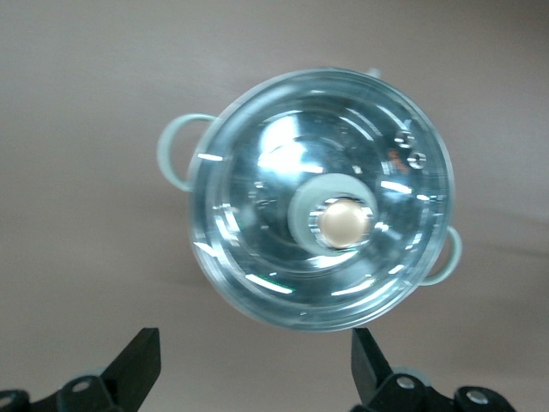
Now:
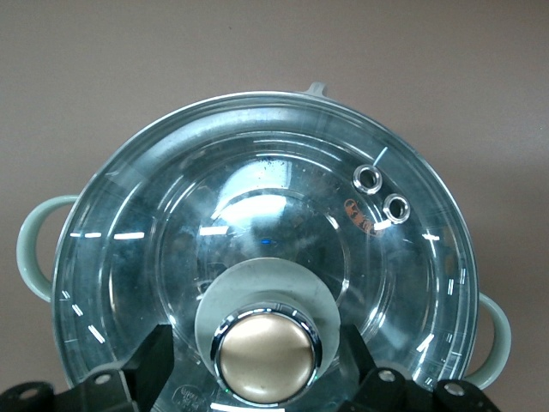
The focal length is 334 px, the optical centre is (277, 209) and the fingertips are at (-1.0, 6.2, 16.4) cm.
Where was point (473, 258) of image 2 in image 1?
[452, 201]
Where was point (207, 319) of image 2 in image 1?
[305, 203]
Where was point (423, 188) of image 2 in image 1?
[434, 151]
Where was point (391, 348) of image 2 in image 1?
[391, 239]
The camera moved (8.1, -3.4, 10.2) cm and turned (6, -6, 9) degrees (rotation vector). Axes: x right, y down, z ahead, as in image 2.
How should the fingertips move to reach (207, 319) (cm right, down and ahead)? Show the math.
Same point in image 1: (305, 203)
Lens distortion: small
With the camera's turn undone = (305, 203) rotated by (-6, 6, -9) degrees = (342, 231)
Shift in x = 342 − 207 = 135 px
Pixels from centre = 342 − 277 = 65 px
Depth = (focal length × move right − pixels from centre × move ahead) / shift = (334 × 8.1 − 65 × 10.2) / 135 = (2705.4 − 663) / 135 = 2042.4 / 135 = 15.1 cm
Right of the camera = (x − centre x) × depth / focal length = (207 − 277) × 15.1 / 334 = -3.2 cm
Down from the camera = (y − centre y) × depth / focal length = (319 − 209) × 15.1 / 334 = 5.0 cm
Offset = (right, down, depth) − fingertips = (-3.2, 5.0, 15.1) − (-1.0, 6.2, 16.4) = (-2.2, -1.2, -1.3) cm
Between the fingers? maybe
